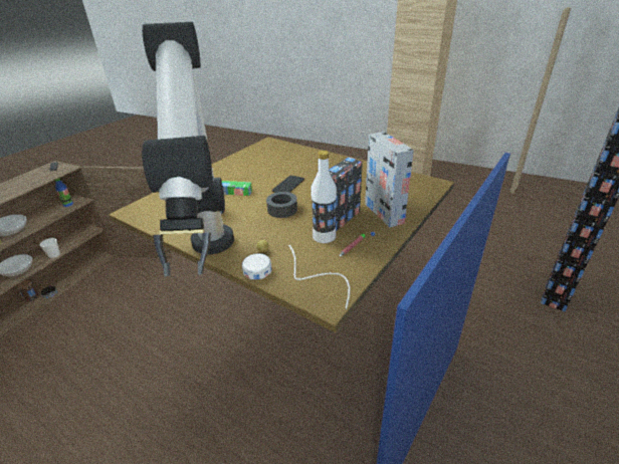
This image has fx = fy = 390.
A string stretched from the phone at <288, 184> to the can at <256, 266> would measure 0.57 meters.
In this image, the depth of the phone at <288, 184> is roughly 1.62 meters.
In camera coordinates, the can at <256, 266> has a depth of 1.14 meters.
